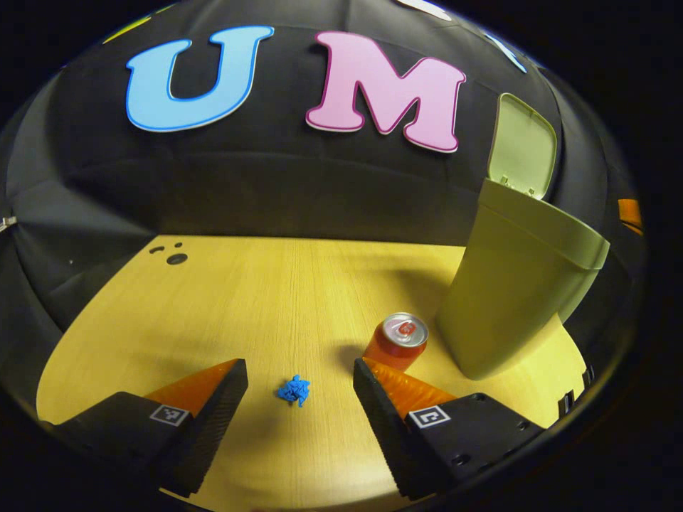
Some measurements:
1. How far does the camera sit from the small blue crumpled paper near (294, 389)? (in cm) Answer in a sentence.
The distance from the camera to the small blue crumpled paper near (294, 389) is 22.4 centimeters.
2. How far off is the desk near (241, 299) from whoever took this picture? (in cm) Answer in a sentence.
The depth at the desk near (241, 299) is 36.9 centimeters.
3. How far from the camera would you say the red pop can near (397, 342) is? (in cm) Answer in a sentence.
From the look of it, the red pop can near (397, 342) is 21.3 centimeters from the camera.
